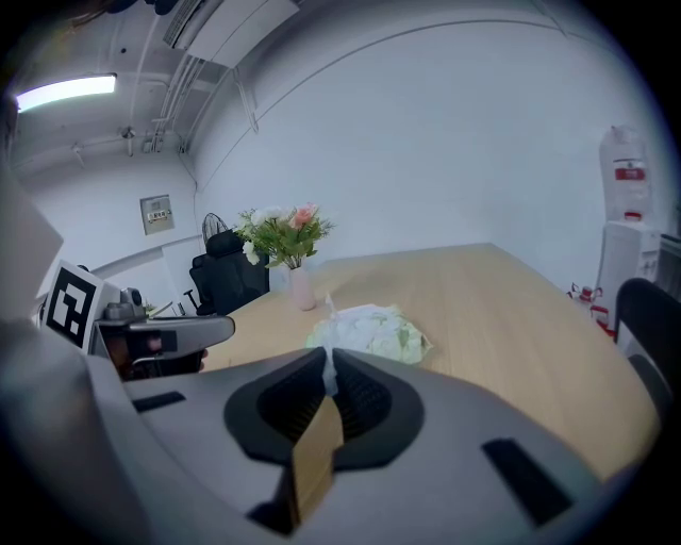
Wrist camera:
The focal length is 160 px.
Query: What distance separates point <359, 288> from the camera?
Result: 0.510m.
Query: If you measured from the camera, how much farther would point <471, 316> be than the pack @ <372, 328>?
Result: By about 0.039m.
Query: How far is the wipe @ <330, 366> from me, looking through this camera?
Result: Maybe 0.101m.
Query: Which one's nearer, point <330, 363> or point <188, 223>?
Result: Point <330, 363> is the nearer one.
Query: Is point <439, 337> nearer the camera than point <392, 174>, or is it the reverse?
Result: Point <439, 337> is nearer the lens.
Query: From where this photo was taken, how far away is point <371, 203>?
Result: It's 0.871m away.
